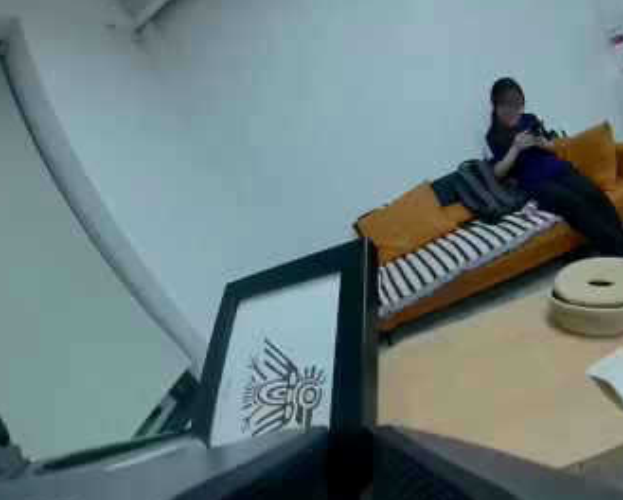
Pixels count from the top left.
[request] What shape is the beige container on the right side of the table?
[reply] It is round, with a round lid-like top that has a hole in the middle.
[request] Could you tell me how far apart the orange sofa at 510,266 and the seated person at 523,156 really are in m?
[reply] 0.70 metres
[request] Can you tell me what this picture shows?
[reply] A tilted view of a room shows a person sitting on an orange sofa looking at a handheld device, with a black-framed line drawing and a wooden table with a beige container in front.
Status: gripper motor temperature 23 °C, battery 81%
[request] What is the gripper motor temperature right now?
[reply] 23 °C
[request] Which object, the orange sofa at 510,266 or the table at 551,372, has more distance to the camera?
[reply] the orange sofa
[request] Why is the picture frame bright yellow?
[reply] The picture frame is actually black, not yellow.
